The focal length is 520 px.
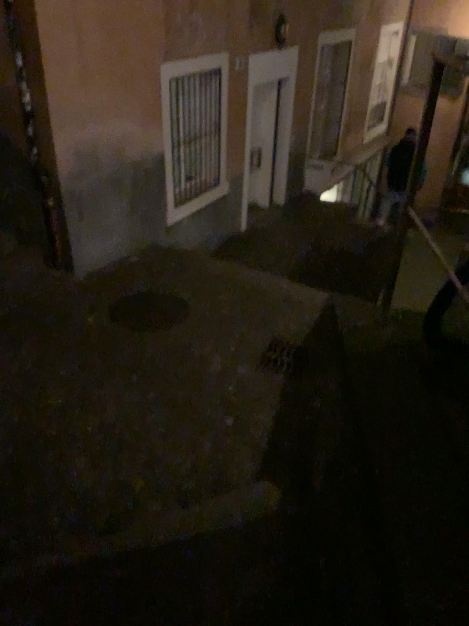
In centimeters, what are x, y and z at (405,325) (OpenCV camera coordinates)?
(64, 7, 193)

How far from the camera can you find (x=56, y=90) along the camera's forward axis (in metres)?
4.52

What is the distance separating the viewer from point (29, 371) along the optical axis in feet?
13.0

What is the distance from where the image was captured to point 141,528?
8.82ft

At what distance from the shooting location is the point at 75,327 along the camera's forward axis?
4516 millimetres

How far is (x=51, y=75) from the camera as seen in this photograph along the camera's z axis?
4410 millimetres

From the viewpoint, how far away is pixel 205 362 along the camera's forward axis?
13.7ft

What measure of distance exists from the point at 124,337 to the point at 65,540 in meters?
2.01

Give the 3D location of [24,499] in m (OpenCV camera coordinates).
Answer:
(-1.17, 1.08, 2.92)

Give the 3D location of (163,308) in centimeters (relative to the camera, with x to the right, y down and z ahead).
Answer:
(-66, 2, 492)

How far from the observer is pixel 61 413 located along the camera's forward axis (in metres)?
3.56

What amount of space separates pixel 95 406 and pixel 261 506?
154 cm

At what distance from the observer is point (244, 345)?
175 inches

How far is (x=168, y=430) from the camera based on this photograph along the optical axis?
11.4 feet

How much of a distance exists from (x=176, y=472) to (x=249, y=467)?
44 centimetres

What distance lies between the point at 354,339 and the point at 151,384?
234cm
